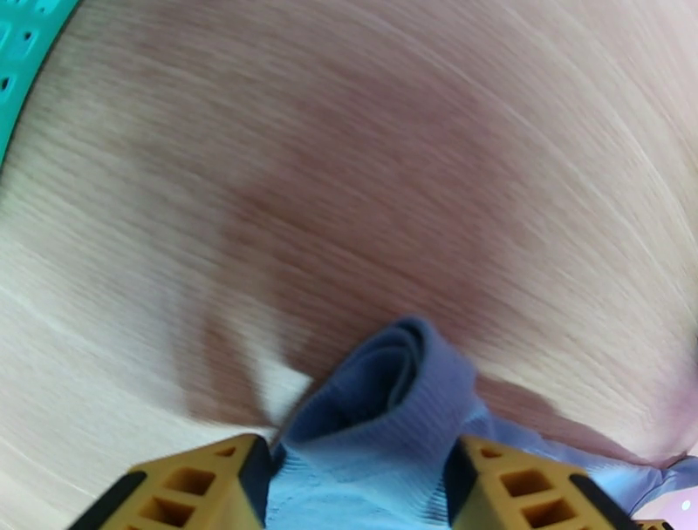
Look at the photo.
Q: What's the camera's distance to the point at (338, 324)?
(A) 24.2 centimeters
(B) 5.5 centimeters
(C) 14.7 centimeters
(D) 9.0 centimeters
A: (D) 9.0 centimeters
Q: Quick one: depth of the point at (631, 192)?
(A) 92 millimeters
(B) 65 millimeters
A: (A) 92 millimeters
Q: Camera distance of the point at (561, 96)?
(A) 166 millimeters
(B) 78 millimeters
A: (B) 78 millimeters
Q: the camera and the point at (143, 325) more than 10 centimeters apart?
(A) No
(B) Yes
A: (A) No
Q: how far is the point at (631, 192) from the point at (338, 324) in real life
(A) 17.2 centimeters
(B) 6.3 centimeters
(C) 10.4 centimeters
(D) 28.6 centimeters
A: (C) 10.4 centimeters
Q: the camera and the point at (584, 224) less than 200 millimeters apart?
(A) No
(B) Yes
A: (B) Yes
